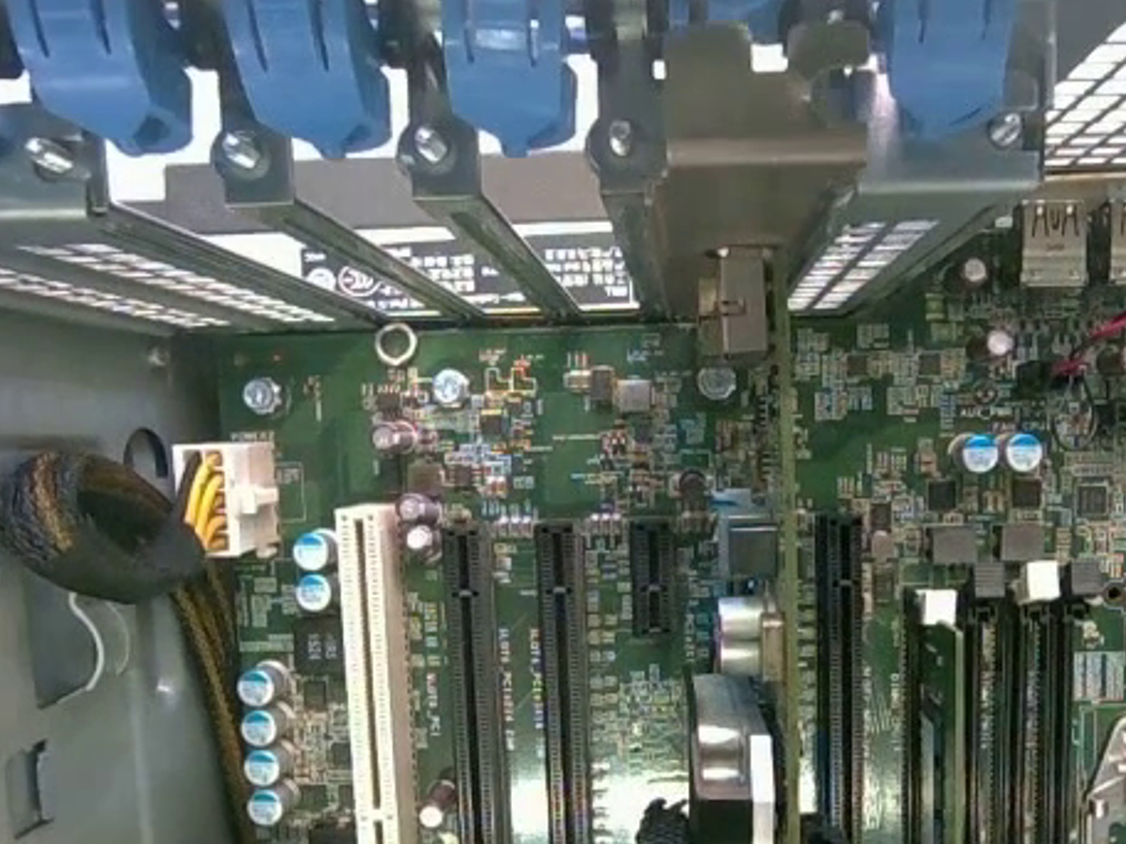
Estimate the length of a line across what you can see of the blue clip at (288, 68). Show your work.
Actual size ≈ 1.2 cm
Opposite edges: (242, 81), (372, 45)
Size in pixels = sqrt((372 - 242)^2 + (81 - 45)^2) = 135 px
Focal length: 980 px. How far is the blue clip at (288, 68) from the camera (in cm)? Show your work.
Distance = focal length * actual size / size in pixels = 980 * 1.2 / 135 = 8.7 cm
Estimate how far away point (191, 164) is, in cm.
10.5
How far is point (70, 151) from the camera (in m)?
0.102
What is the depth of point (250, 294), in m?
0.166
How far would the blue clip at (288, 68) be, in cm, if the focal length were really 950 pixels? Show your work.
Distance = focal length * actual size / size in pixels = 950 * 1.2 / 135 = 8.4 cm
